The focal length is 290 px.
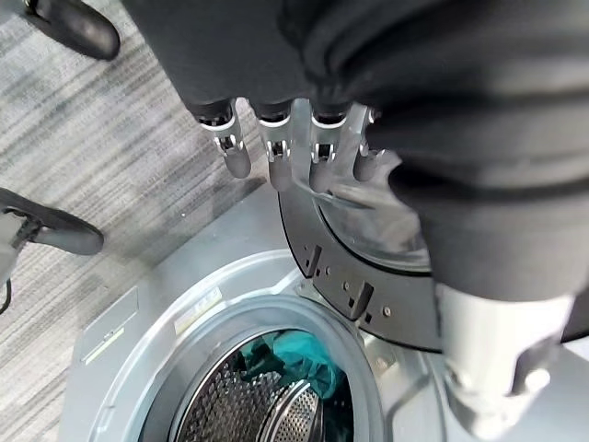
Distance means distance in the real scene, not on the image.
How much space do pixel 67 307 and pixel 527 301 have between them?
0.749 m

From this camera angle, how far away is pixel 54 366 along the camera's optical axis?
63.2 cm

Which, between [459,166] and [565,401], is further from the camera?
[565,401]

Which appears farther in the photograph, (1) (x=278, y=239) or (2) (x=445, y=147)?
(1) (x=278, y=239)

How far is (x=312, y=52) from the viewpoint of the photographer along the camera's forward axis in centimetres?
6.2

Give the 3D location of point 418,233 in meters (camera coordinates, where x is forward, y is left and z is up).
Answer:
(0.244, -0.099, 0.005)

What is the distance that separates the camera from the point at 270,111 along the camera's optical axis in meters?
0.119

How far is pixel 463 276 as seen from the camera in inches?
2.53

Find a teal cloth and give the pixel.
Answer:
[294,360]

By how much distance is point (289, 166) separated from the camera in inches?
6.61

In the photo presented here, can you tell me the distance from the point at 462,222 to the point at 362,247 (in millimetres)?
236

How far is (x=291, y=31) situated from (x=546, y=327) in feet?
0.276

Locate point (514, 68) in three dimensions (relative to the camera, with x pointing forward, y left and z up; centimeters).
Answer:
(4.3, -3.2, 2.6)

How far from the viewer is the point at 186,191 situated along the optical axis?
1.863 ft

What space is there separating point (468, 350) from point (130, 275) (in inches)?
26.06

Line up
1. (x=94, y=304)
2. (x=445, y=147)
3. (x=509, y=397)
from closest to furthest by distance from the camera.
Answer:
(x=445, y=147) → (x=509, y=397) → (x=94, y=304)

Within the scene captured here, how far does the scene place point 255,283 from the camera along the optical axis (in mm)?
424

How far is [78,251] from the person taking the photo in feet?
1.676
